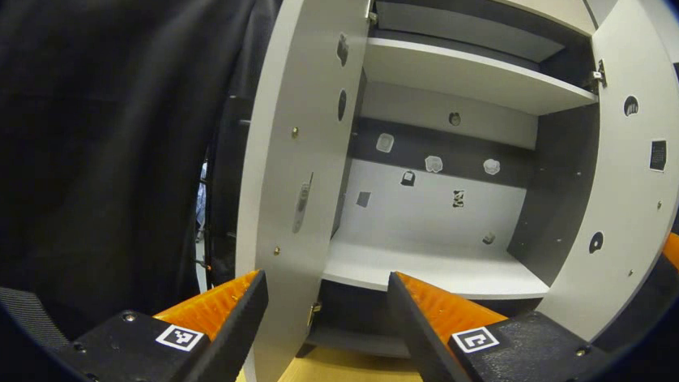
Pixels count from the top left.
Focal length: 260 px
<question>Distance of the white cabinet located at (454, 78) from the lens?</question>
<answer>452 mm</answer>
